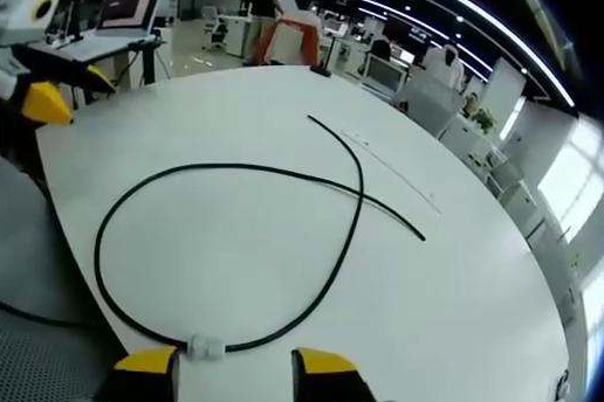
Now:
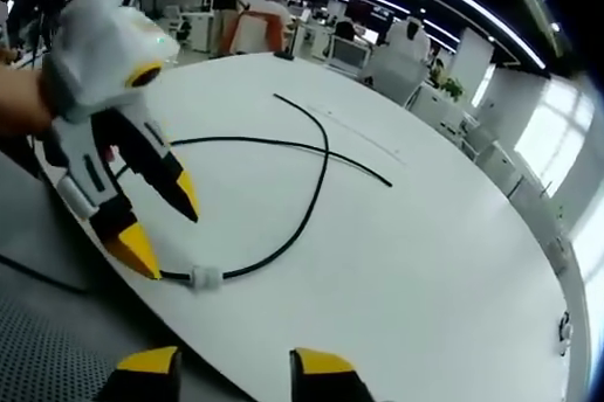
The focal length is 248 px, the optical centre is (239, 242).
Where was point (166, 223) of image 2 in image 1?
[170, 272]
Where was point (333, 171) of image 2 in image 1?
[365, 219]
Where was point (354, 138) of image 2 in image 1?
[390, 178]
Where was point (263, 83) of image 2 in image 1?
[298, 101]
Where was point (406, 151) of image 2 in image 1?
[441, 195]
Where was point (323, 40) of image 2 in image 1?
[359, 57]
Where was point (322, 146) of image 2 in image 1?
[357, 187]
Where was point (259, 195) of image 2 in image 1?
[281, 246]
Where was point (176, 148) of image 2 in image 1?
[197, 174]
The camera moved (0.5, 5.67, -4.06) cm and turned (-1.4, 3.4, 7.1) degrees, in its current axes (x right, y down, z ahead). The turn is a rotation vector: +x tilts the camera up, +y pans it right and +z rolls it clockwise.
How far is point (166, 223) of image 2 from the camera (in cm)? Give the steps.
In image 1: (170, 272)
Lens distortion: small
Without the rotation = (170, 272) rotated by (1.4, -3.4, -7.1) degrees = (158, 276)
Shift in y = 276 - 223 = 53 px
Pixels from centre = 276 - 242 = 34 px
Depth = (focal length * move down - pixels from centre * move ahead) / shift = (248 * 5.67 - 34 * (-4.06)) / 53 = (1406.16 - (-138.04)) / 53 = 1544.2 / 53 = 29.1 cm
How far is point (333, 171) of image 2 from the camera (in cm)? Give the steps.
In image 1: (365, 219)
Lens distortion: too large to triangulate
Depth by eye: about 39.1 cm
